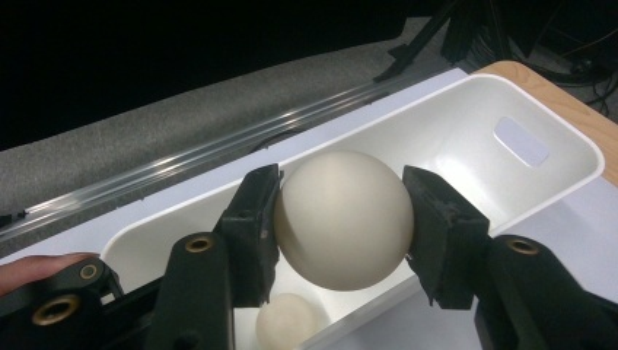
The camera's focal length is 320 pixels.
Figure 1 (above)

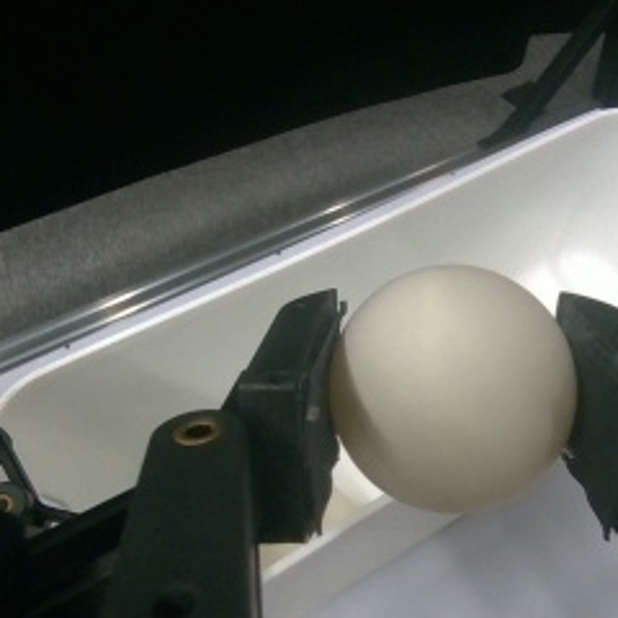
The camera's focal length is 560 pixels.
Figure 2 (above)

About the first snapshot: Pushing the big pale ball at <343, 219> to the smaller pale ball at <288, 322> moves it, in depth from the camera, farther
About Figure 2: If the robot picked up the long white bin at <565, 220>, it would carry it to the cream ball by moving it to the left in the frame.
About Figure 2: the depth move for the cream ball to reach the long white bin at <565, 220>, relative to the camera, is farther
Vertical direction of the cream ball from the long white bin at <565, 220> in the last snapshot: down
